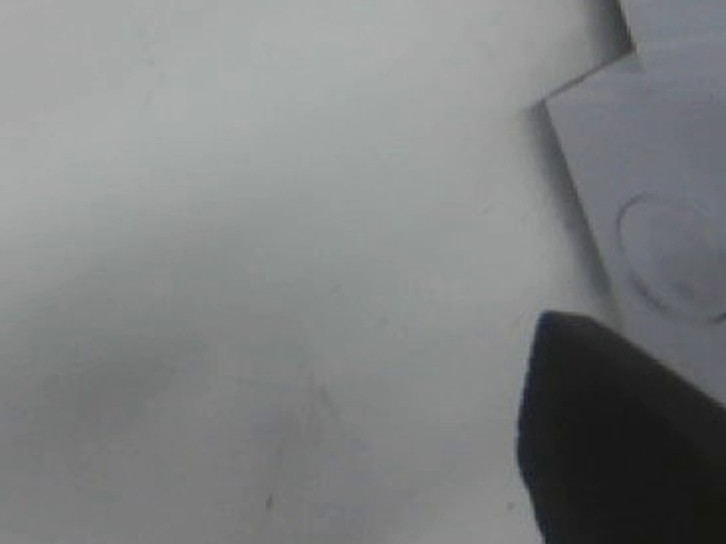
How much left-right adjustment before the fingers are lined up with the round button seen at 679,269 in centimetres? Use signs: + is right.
11.7

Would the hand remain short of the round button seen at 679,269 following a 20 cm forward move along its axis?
No.

